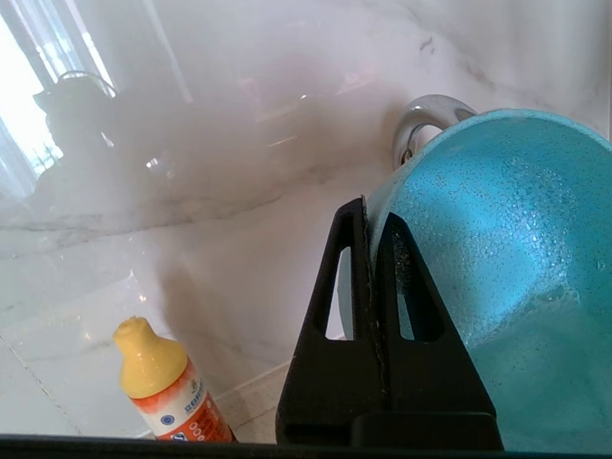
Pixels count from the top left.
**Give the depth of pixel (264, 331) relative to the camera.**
50.7 centimeters

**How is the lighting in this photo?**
Bright, with glare and reflections at upper left

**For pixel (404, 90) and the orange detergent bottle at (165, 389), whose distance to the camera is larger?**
pixel (404, 90)

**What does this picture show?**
A black gripper is at the rim of a blue container with bubbly liquid inside, next to a shiny marble-look surface and an orange bottle with a yellow cap.

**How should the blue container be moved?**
Slowly and level, to avoid spilling

